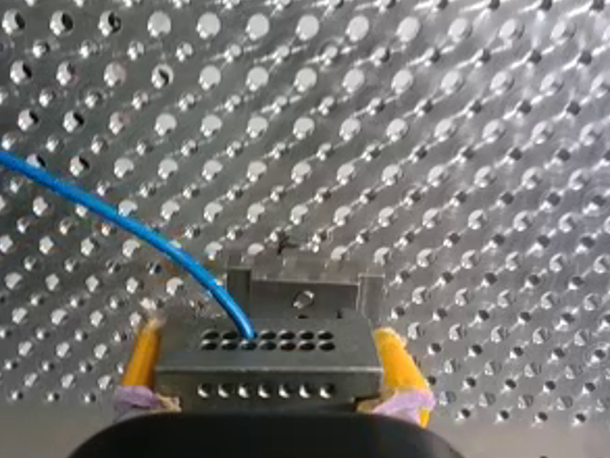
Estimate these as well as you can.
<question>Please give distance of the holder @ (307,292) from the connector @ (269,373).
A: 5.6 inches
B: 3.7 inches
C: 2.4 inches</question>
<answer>C</answer>
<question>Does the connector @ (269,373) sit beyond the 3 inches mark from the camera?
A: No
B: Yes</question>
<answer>B</answer>
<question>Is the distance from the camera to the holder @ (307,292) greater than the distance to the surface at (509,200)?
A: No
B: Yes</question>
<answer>A</answer>
